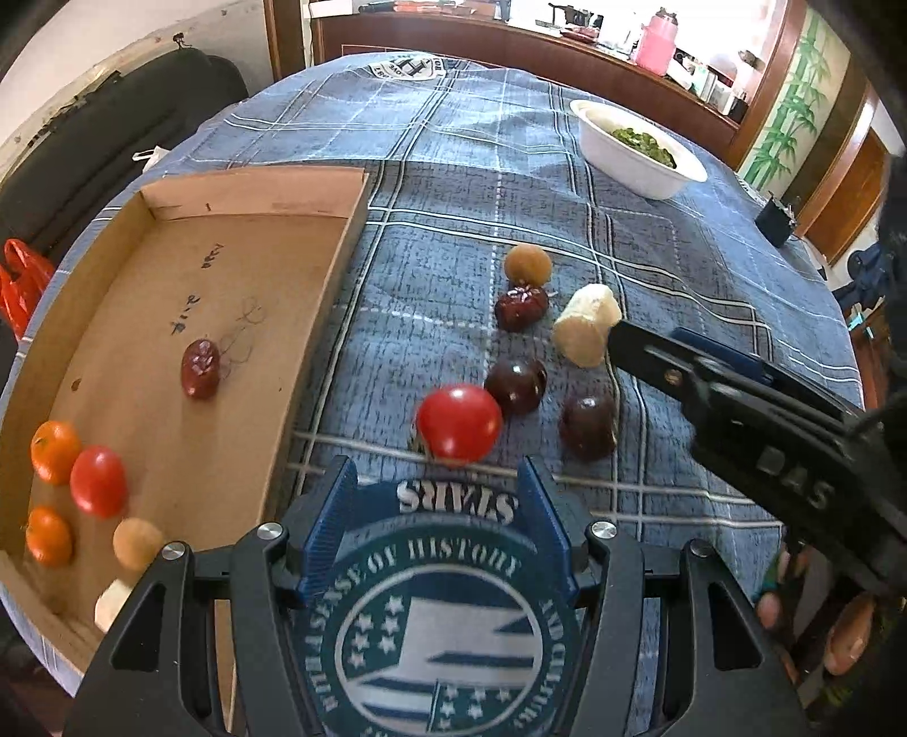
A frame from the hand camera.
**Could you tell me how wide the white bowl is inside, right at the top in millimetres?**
Roughly 131 mm.

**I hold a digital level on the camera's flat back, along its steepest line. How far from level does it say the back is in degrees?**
Roughly 28°.

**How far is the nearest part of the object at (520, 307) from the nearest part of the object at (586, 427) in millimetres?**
Roughly 45 mm.

